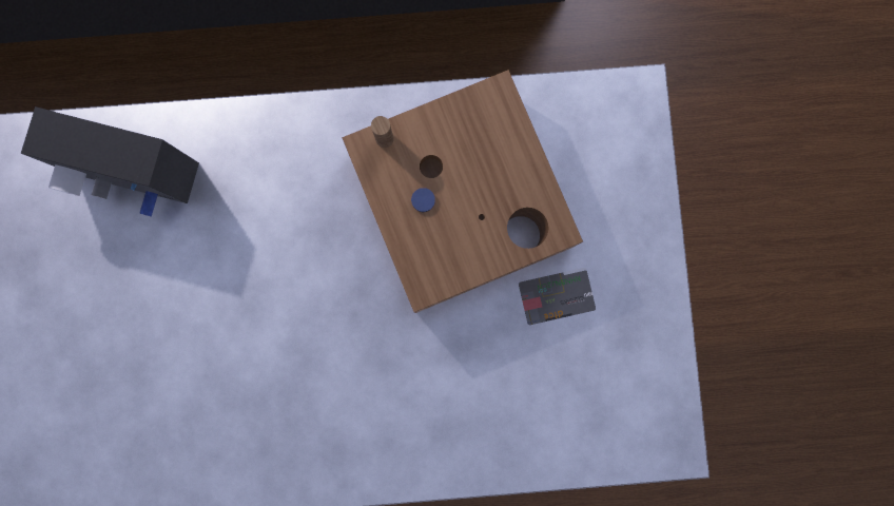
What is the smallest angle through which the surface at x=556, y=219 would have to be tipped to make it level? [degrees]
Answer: 0
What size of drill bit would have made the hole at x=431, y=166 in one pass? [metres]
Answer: 0.03
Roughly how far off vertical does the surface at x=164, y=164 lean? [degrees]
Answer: 0
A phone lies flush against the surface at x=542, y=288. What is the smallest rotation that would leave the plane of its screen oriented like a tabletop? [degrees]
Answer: 0
